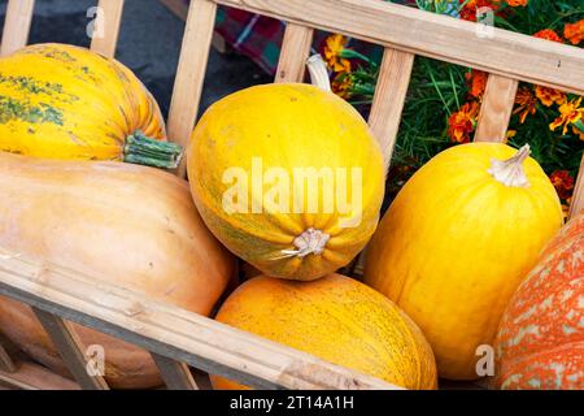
For the round pumpkin at (463, 245) versus the pumpkin stem at (151, 151), the larger object is the round pumpkin.
When the wooden plank at (389, 99) and the pale orange pumpkin at (334, 326) are compared by distance to the camera, the closer is the pale orange pumpkin.
The scene depth at the round pumpkin at (463, 245) is 4.7 ft.
